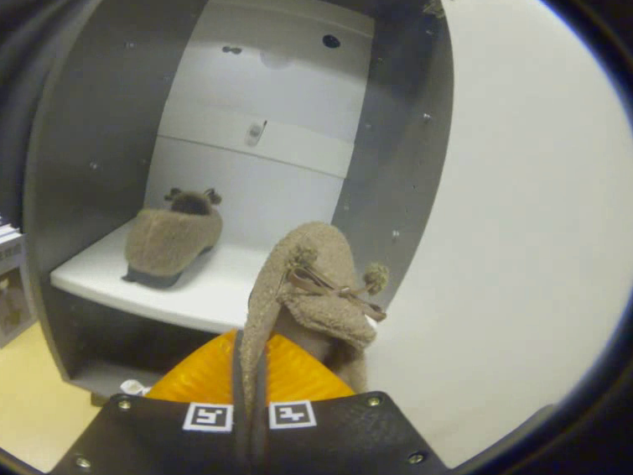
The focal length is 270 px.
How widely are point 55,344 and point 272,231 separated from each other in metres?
0.419

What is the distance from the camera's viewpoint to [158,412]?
57 mm

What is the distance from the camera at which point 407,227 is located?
292mm

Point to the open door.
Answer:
(537, 204)

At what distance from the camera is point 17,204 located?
44.2 cm

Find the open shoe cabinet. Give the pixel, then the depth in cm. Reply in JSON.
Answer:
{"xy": [101, 120], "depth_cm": 19.6}

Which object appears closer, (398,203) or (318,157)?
(398,203)

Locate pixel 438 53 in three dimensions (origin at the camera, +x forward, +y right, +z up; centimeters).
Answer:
(24.1, 17.3, 25.0)

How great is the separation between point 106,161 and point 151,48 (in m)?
0.195

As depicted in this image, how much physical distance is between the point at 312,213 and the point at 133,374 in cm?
43.4

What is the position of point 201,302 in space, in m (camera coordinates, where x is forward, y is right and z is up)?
(0.220, -0.098, -0.067)

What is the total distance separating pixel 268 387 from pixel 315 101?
50.8 cm

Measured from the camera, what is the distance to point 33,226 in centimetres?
13.1

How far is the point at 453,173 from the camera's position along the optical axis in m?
0.232

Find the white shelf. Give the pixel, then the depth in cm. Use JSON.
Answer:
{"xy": [202, 292], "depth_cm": 23.6}

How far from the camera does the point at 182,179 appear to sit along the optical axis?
438 millimetres

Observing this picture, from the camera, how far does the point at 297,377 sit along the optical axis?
0.100 metres

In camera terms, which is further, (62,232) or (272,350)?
(62,232)

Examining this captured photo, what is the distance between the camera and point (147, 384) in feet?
0.856

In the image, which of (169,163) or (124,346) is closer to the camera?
(124,346)
